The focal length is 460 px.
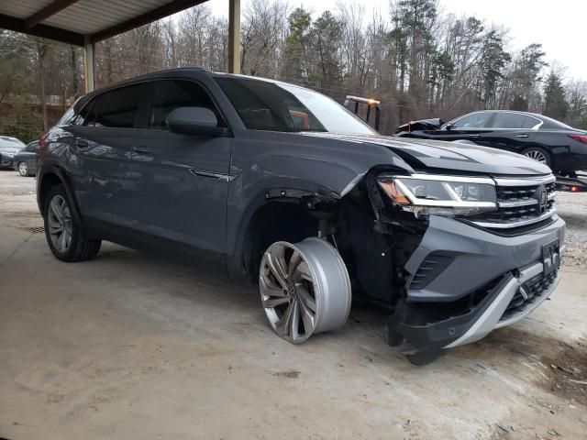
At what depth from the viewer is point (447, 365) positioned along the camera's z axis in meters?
2.78

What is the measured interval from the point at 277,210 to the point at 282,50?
112ft

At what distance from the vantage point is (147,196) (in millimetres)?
3631

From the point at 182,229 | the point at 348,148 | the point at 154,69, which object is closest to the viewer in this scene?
the point at 348,148

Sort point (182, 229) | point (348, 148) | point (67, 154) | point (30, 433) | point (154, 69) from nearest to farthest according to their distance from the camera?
point (30, 433) → point (348, 148) → point (182, 229) → point (67, 154) → point (154, 69)

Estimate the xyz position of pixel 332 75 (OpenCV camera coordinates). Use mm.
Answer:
(3391, -12567, 40312)

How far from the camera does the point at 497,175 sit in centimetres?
251

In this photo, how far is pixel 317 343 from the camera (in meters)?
2.97

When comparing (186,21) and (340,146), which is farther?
(186,21)

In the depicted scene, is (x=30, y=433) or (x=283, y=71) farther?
(x=283, y=71)

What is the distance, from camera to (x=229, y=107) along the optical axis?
128 inches

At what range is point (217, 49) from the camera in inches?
1158

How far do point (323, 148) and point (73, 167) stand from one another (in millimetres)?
2914

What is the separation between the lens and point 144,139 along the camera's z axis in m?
3.69

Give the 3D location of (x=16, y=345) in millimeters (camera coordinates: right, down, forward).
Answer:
(-1732, 782, 2893)

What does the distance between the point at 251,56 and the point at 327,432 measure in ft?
98.8

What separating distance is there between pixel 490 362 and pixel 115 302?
2.76 metres

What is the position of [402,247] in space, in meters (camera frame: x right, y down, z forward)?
(0.58, 0.15, 2.47)

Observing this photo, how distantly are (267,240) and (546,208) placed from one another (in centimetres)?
183

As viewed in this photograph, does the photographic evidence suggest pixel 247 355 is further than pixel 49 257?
No

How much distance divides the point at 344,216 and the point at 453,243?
78 centimetres

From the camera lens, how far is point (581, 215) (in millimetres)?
8719

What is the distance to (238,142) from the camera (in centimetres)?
305
